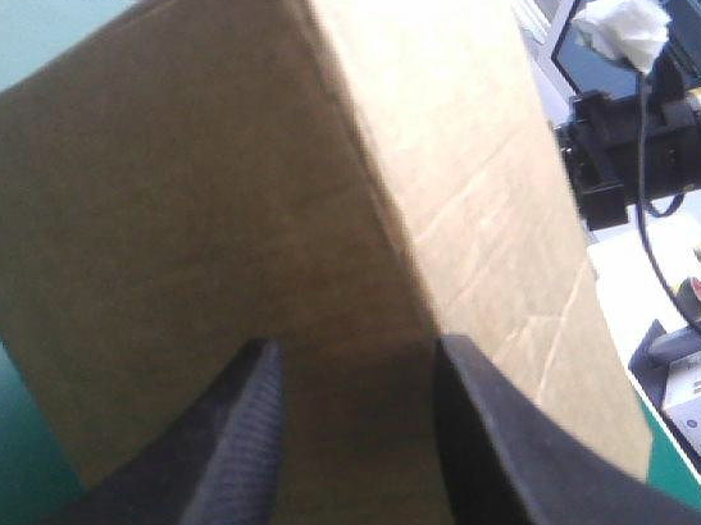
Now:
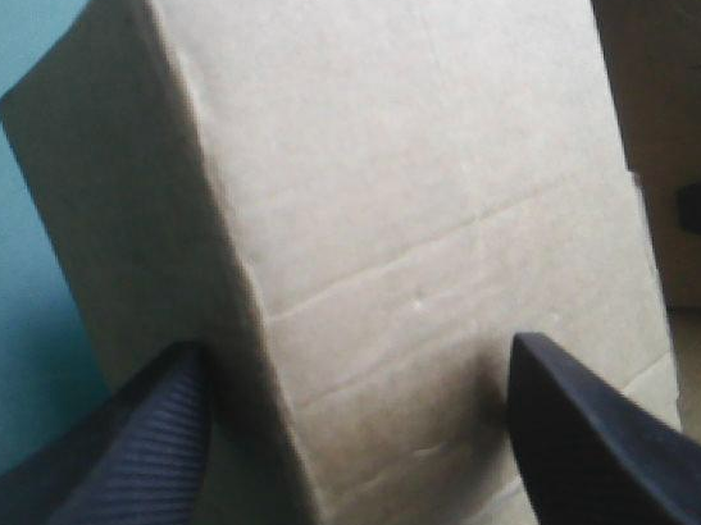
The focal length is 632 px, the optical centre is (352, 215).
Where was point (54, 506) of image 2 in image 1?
on the gripper
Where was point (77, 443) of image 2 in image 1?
on the gripper
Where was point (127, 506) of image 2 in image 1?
on the gripper
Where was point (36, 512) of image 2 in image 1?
on the gripper
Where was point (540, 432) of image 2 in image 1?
on the gripper
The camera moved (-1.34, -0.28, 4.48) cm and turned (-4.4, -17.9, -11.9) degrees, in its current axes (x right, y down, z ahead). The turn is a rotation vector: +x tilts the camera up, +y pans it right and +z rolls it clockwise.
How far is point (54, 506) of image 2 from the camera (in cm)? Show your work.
In image 1: it moves with the camera, so can't triangulate
Depth ≈ 6.8 cm
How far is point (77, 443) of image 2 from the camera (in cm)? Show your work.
In image 1: it moves with the camera, so can't triangulate
Depth ≈ 8.2 cm
